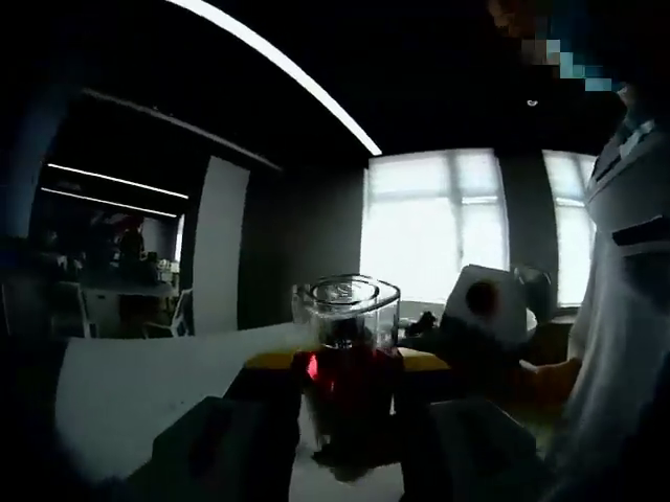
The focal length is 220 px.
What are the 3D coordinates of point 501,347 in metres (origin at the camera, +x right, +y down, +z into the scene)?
(0.108, 0.064, 0.108)

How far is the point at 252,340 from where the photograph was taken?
1.111 m

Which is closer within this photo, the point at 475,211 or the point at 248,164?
the point at 475,211

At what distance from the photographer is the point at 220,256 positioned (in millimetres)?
2693

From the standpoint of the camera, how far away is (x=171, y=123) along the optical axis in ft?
5.910

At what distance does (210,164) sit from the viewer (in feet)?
8.139

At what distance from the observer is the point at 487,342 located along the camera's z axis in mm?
120

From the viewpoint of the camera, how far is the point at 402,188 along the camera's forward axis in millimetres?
2625

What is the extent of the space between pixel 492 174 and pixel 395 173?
1.261m

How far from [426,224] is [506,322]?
252.9cm

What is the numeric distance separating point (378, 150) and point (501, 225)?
1.670 meters

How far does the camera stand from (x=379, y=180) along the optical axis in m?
2.799

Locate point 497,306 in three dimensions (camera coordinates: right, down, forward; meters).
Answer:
(0.105, 0.037, 0.117)

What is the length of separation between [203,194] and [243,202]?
2.157 feet

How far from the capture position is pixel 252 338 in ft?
3.764

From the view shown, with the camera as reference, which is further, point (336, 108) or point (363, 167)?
point (363, 167)

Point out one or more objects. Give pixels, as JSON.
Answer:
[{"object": "white tabletop", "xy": [136, 387]}]

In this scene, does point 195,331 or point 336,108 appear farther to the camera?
point 195,331
